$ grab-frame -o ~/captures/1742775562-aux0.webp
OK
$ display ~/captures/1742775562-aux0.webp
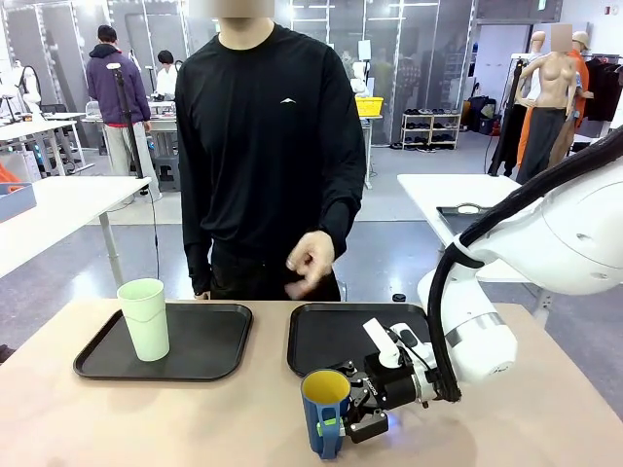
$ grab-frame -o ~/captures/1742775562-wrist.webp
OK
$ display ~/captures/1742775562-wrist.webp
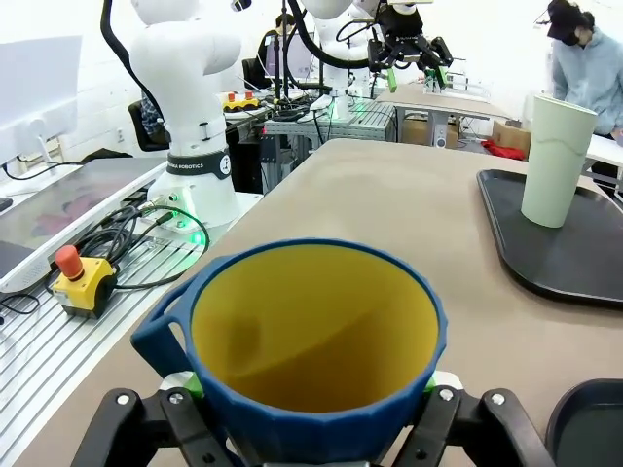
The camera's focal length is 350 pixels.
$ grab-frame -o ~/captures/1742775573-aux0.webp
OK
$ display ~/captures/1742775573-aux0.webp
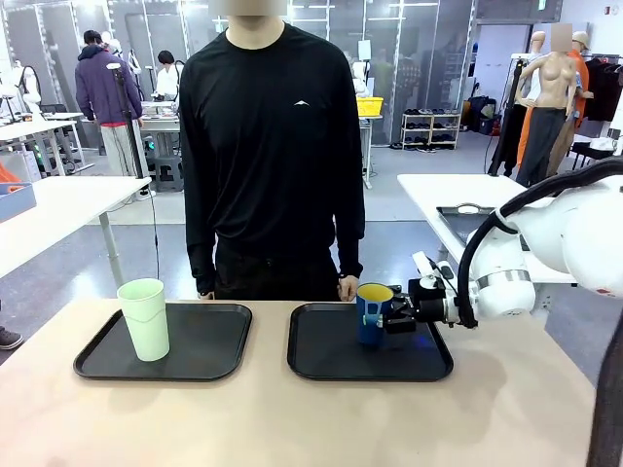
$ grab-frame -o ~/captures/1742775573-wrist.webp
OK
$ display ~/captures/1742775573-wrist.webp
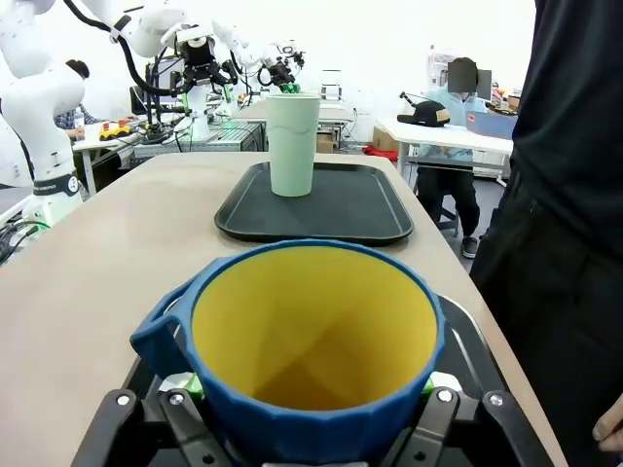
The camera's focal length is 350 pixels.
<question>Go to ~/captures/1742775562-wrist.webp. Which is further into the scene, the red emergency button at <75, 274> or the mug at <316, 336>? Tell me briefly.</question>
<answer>The red emergency button, I'd say.</answer>
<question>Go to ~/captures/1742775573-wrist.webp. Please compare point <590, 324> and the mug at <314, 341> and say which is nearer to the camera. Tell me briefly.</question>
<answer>The mug at <314, 341>, it seems.</answer>
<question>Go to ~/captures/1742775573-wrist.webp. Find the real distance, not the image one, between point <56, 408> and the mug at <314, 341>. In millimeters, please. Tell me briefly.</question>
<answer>I get 213 mm.</answer>
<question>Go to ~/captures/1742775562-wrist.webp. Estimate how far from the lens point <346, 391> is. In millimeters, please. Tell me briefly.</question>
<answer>Approximately 149 mm.</answer>
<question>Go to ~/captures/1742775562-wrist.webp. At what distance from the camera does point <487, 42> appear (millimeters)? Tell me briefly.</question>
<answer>That's 3575 mm.</answer>
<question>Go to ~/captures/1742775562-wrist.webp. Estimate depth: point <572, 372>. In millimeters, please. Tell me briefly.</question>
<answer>The depth is 199 mm.</answer>
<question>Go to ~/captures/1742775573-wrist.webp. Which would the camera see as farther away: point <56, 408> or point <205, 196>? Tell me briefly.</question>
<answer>It would be point <205, 196>.</answer>
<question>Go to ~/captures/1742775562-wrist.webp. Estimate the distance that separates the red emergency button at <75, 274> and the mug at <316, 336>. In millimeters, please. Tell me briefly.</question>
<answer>Estimated: 442 mm.</answer>
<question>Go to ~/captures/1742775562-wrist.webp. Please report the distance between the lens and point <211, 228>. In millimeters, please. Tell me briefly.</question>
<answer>Somewhere near 656 mm.</answer>
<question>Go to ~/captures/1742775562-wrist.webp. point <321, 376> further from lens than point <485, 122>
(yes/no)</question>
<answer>No</answer>
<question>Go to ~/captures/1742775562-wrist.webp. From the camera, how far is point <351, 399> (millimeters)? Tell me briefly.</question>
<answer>Point <351, 399> sits about 148 mm away.</answer>
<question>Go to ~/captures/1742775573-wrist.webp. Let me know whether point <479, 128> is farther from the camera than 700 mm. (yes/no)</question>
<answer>Yes</answer>
